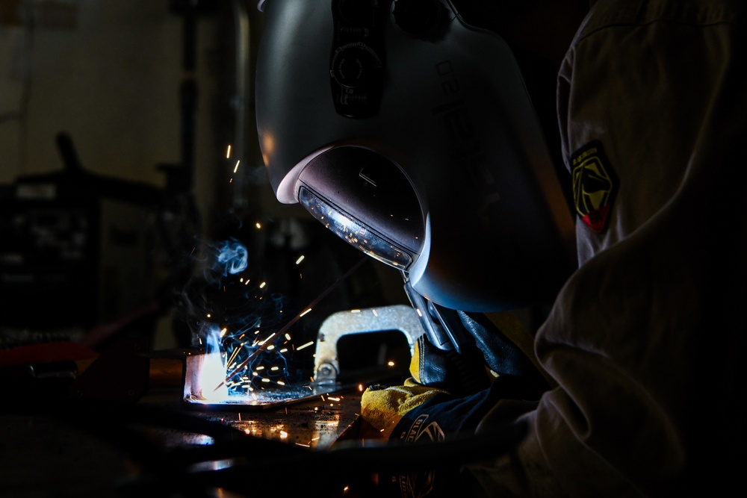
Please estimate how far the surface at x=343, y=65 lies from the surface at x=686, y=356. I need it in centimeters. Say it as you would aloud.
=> Thirty-five centimetres
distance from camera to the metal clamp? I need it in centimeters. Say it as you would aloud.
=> Ninety-six centimetres
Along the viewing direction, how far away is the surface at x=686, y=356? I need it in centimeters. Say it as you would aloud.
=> Sixty centimetres
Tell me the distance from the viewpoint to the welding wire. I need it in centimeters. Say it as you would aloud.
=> Ninety-one centimetres
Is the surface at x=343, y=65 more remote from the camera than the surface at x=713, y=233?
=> Yes
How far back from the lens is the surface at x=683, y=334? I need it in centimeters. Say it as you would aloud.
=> Sixty centimetres
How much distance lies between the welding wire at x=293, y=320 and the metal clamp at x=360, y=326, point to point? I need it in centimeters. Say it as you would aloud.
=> Eight centimetres
